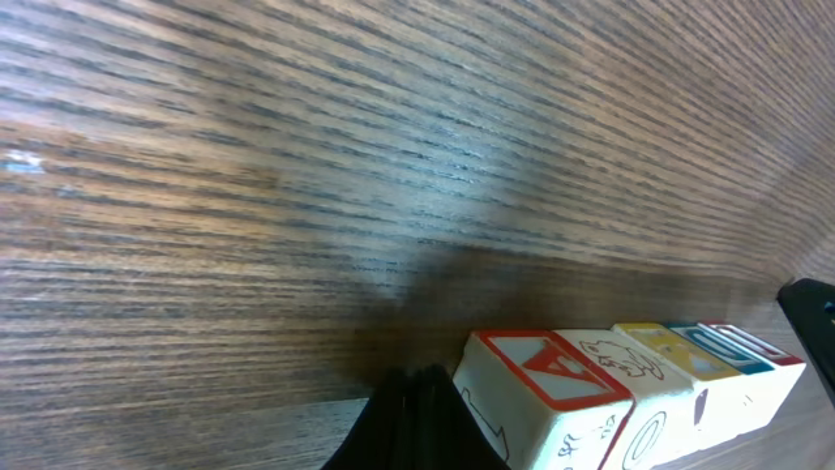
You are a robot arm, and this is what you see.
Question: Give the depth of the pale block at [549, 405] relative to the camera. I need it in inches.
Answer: 3.3

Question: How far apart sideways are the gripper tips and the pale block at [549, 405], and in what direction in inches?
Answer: right by 1.1

